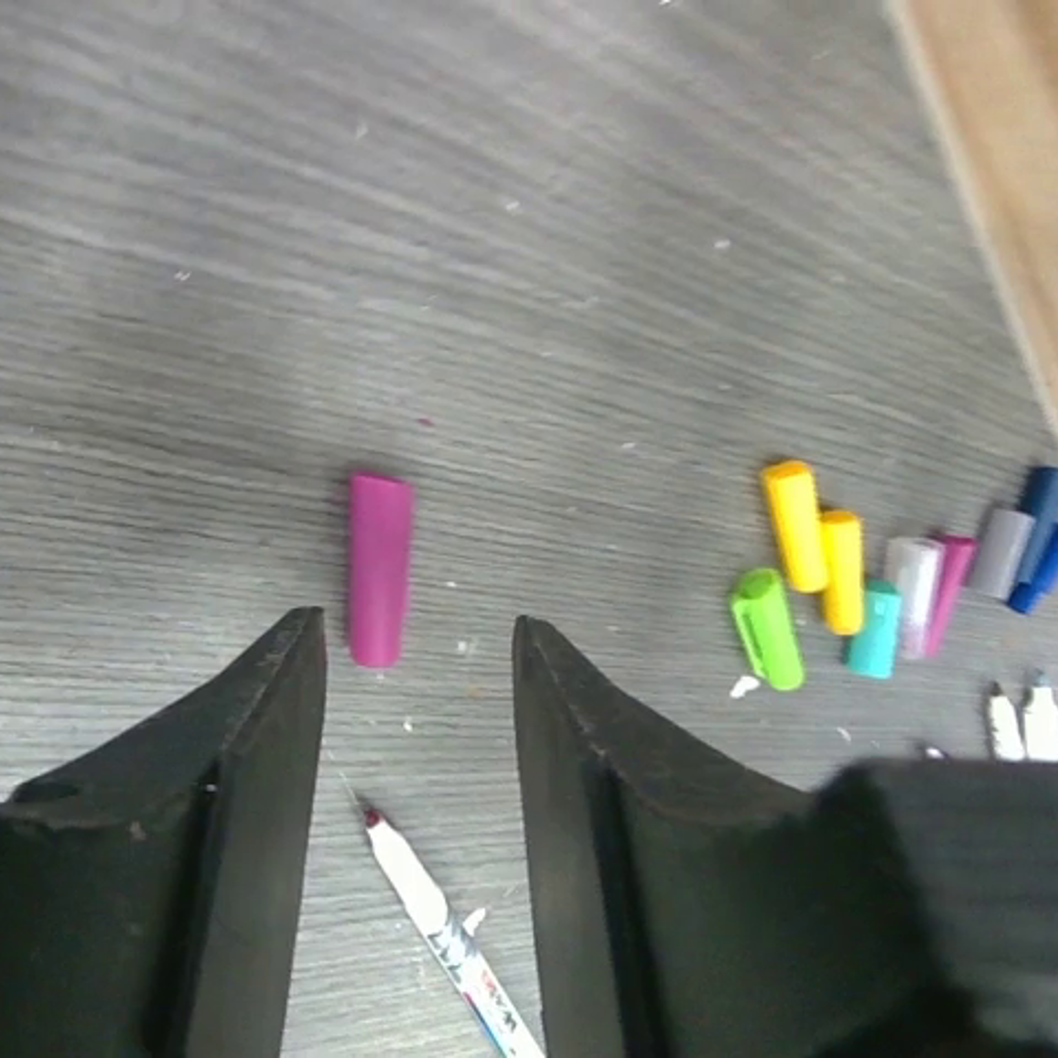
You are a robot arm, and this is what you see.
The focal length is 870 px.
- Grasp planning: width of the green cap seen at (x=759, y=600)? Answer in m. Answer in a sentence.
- In reality, the green cap seen at (x=759, y=600) is 0.014 m wide.
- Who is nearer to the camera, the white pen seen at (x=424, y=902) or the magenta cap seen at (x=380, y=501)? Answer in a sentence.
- In the comparison between the white pen seen at (x=424, y=902) and the magenta cap seen at (x=380, y=501), the closer to the camera is the magenta cap.
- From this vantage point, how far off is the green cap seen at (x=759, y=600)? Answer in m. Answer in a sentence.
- The distance between the lens and the green cap seen at (x=759, y=600) is 0.238 m.
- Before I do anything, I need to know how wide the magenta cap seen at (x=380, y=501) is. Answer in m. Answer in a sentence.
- To fit around the magenta cap seen at (x=380, y=501), the fingers should spread 0.012 m.
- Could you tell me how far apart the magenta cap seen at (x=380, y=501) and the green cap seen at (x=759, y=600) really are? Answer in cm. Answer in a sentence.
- From the magenta cap seen at (x=380, y=501) to the green cap seen at (x=759, y=600) it is 12.4 cm.
